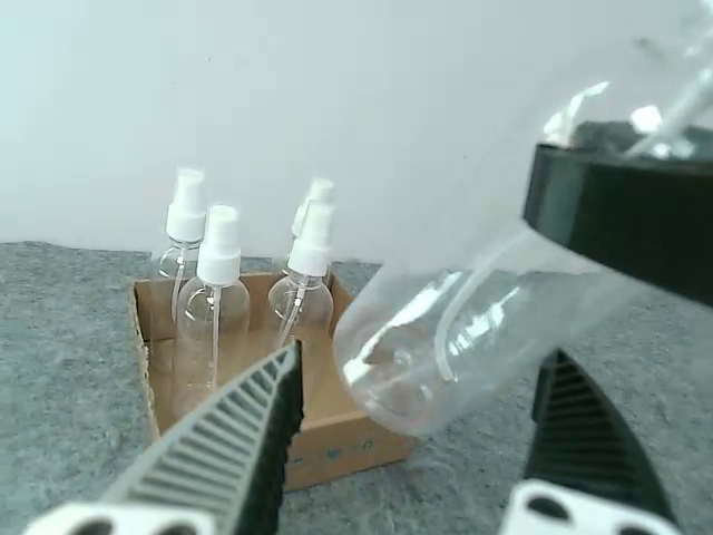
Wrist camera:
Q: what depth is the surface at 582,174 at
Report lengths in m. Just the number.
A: 0.072
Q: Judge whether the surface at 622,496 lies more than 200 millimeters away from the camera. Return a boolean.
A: False
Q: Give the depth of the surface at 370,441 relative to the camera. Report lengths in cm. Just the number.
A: 29.9
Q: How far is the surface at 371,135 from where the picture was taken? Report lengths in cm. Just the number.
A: 50.2
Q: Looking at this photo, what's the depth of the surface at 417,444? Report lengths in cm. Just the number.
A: 35.0
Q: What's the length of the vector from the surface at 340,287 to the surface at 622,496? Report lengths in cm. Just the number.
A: 34.6
